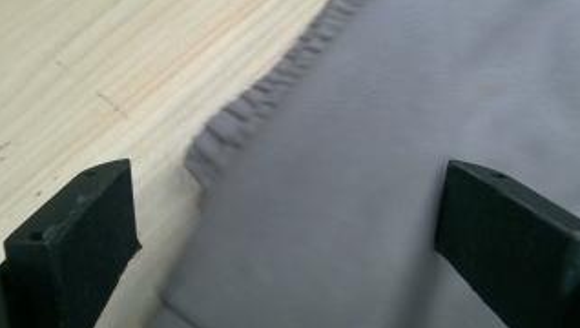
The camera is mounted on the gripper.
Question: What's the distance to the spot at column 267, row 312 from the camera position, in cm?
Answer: 10.3

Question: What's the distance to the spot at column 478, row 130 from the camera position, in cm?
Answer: 14.0

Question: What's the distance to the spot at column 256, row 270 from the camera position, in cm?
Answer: 11.0

